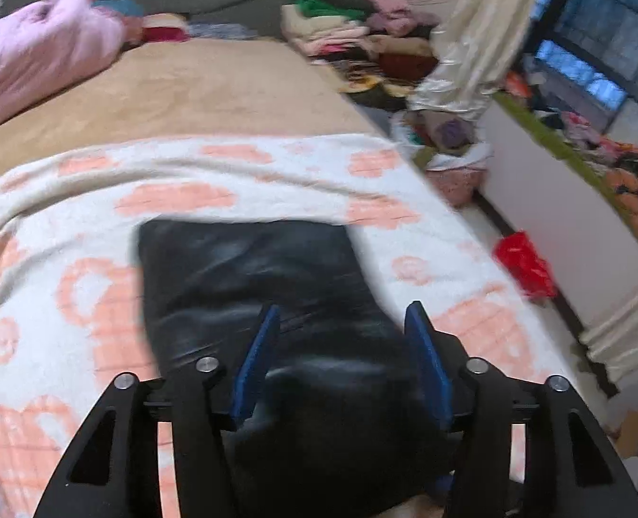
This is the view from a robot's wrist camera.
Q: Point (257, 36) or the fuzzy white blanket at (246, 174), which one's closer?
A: the fuzzy white blanket at (246, 174)
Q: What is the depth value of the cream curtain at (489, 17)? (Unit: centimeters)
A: 100.2 cm
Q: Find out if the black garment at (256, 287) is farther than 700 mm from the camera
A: no
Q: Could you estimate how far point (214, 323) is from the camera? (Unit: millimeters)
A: 263 mm
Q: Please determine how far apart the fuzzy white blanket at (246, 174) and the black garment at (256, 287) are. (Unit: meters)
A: 0.230 m
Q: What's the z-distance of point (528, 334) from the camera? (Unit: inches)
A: 15.4 in
